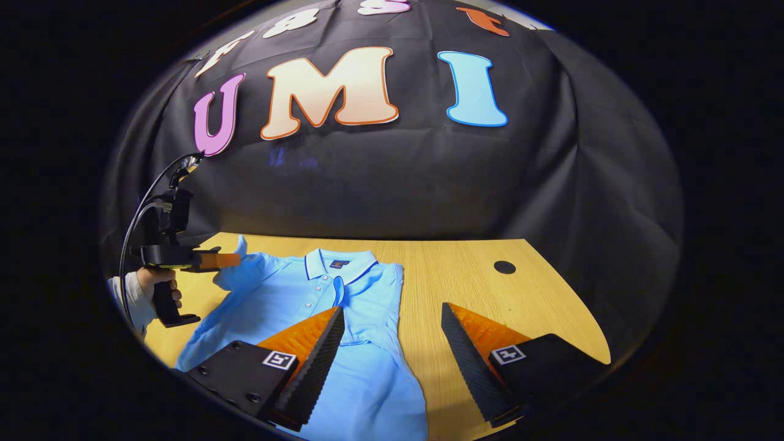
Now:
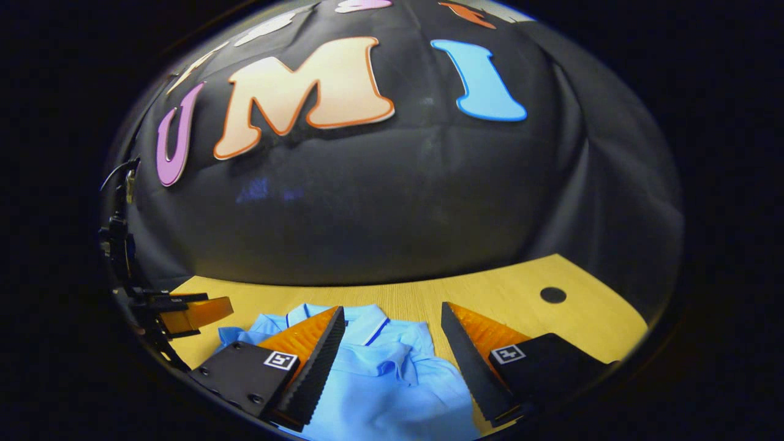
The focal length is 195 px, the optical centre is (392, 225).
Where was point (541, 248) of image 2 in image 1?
[512, 230]
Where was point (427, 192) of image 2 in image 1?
[416, 176]
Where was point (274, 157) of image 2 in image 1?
[309, 141]
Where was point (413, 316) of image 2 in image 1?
[395, 261]
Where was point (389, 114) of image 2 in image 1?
[394, 117]
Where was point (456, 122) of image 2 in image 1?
[444, 126]
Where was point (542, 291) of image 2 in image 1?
[496, 262]
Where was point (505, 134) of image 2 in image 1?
[482, 137]
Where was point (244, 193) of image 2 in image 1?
[283, 166]
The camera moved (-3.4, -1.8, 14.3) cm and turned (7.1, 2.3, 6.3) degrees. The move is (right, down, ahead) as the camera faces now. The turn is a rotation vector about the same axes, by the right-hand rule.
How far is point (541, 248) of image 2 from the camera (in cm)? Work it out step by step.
Match in image 1: (512, 230)
Lens distortion: too large to triangulate
Depth: about 42.0 cm
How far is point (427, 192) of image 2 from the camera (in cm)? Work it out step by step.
Match in image 1: (416, 176)
Lens distortion: too large to triangulate
Depth: about 32.7 cm
